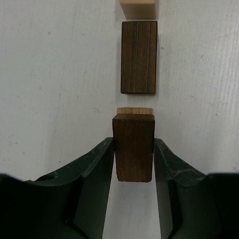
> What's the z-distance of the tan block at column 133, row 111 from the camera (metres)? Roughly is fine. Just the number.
0.16
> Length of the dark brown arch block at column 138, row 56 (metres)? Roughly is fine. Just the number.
0.06
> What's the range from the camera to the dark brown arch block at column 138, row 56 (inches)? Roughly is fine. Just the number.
6
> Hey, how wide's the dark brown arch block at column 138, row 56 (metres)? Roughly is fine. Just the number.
0.03
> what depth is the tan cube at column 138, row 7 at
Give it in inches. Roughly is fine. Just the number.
6
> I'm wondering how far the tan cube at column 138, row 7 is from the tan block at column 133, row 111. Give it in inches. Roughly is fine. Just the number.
3
